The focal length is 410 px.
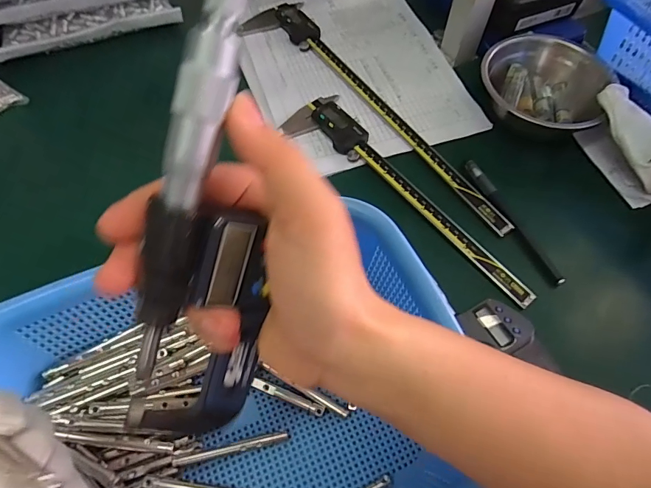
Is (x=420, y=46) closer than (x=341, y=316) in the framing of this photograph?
No

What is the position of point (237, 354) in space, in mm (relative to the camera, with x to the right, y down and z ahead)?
(-40, 51, 191)

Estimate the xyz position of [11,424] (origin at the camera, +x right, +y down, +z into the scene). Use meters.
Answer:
(-0.125, 0.072, 0.170)

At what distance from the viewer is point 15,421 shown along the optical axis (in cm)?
17.1

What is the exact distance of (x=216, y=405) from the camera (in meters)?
0.194

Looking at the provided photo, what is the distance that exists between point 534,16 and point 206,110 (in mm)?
417

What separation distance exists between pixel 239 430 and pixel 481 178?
29.5cm

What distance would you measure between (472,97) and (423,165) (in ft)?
0.357

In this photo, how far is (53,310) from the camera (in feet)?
0.894

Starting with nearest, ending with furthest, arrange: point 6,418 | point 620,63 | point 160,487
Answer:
point 6,418 → point 160,487 → point 620,63

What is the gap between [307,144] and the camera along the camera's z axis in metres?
0.408

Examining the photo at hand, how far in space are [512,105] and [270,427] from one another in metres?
0.366

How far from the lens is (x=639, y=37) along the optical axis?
351 mm

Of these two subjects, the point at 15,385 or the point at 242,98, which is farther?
the point at 15,385

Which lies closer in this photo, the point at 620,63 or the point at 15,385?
the point at 15,385

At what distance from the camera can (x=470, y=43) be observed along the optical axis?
0.441 m

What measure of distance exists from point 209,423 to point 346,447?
0.392ft

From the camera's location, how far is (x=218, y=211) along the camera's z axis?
0.173 m

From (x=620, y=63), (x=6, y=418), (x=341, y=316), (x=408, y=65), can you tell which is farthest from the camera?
(x=408, y=65)

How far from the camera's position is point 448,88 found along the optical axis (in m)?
0.440

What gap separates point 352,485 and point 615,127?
36.4cm

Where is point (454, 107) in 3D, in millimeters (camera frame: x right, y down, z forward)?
(136, -144, 427)

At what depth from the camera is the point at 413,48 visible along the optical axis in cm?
46.8
